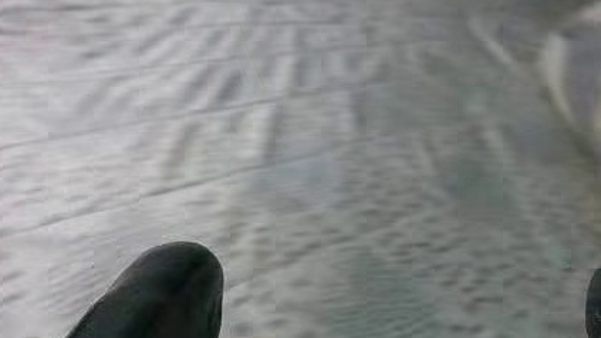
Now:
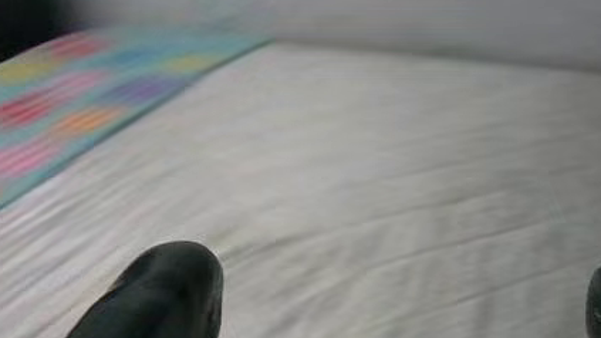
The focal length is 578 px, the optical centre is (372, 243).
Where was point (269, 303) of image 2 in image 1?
[70, 47]
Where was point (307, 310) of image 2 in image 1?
[114, 52]
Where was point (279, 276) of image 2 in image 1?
[79, 31]
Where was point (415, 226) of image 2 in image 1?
[224, 10]
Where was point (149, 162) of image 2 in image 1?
out of view
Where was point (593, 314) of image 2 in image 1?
on the gripper
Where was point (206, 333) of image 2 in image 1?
on the gripper
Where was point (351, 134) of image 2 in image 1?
out of view
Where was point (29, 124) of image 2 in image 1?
out of view
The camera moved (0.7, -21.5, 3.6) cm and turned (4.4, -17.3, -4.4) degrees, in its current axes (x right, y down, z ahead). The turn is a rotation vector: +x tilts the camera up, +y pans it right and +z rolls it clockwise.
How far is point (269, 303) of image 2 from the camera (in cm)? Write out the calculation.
Same point in image 1: (70, 47)
Lens distortion: small
Corrected for the turn = (70, 47) rotated by (-4.4, 17.3, 4.4) degrees = (283, 98)
Parallax in y = 98 − 303 = -205 px
Pixels from centre = 98 − 243 = -145 px
Depth = (focal length × move down − pixels from centre × move ahead) ÷ parallax = (578 × (-21.5) − (-145) × 3.6) ÷ (-205) = (-12427 − (-522)) ÷ (-205) = -11905 ÷ (-205) = 58.1 cm
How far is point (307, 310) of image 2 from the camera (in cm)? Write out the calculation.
Same point in image 1: (114, 52)
Lens distortion: small
Corrected for the turn = (114, 52) rotated by (-4.4, 17.3, 4.4) degrees = (319, 102)
Parallax in y = 102 − 310 = -208 px
Pixels from centre = 102 − 243 = -141 px
Depth = (focal length × move down − pixels from centre × move ahead) ÷ parallax = (578 × (-21.5) − (-141) × 3.6) ÷ (-208) = (-12427 − (-507.6)) ÷ (-208) = -11919.4 ÷ (-208) = 57.3 cm
